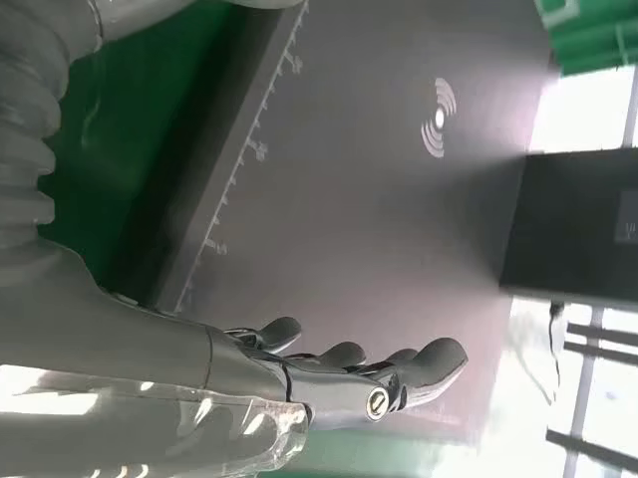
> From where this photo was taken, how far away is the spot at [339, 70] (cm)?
About 20.9 cm.
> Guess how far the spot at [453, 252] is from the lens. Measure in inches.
About 11.4 in.
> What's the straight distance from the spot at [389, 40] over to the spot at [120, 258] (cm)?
About 17.5 cm.
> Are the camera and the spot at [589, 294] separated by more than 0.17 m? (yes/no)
Yes.
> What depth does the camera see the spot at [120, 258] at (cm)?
About 16.1 cm.
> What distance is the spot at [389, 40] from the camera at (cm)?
About 23.2 cm.
